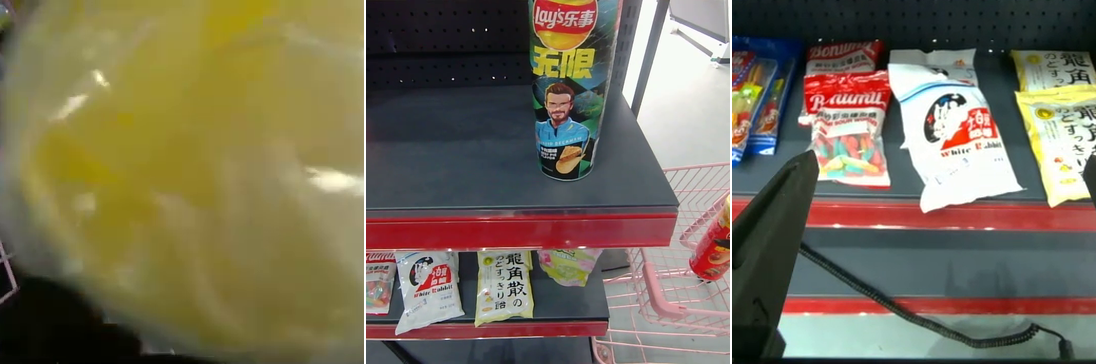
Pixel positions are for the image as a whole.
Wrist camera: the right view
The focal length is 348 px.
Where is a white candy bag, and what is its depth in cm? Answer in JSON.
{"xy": [956, 127], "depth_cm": 45.0}
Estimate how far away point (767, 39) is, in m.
0.552
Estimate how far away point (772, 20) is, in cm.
54.4
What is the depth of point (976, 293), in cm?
74.8
